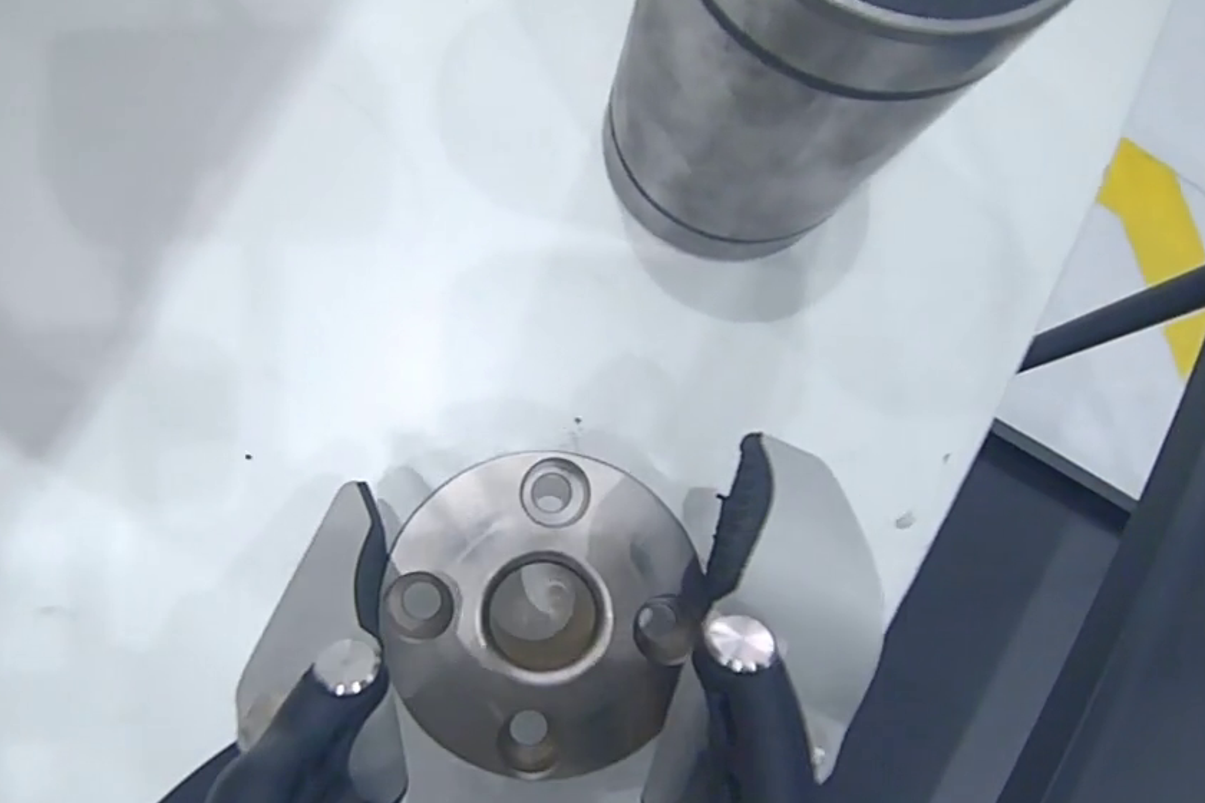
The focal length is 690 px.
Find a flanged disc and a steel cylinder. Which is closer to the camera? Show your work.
Flanged disc: at (525, 614), depth ≈ 11.2 cm
Steel cylinder: at (855, 7), depth ≈ 7.2 cm
Comparison: 7.2 < 11.2
Answer: steel cylinder
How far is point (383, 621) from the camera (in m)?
0.112
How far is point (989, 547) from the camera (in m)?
0.705
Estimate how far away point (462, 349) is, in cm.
14.0
